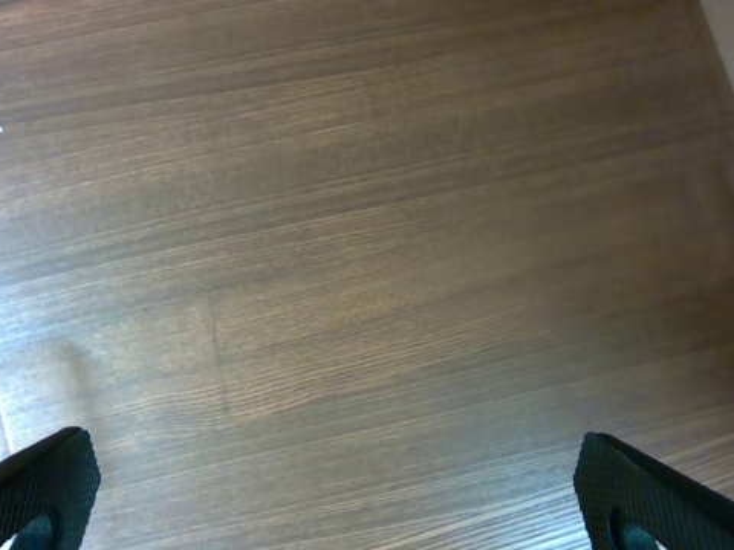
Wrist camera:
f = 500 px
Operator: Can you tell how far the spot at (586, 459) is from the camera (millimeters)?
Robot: Close to 95 millimeters.
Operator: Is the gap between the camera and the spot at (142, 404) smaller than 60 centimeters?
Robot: Yes.
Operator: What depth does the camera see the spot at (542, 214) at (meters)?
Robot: Estimated at 0.423 meters.
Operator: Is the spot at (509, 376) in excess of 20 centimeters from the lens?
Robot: Yes.
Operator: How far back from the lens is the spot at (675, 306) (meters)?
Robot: Roughly 0.426 meters.
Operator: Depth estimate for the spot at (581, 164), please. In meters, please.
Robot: It's about 0.432 meters away.
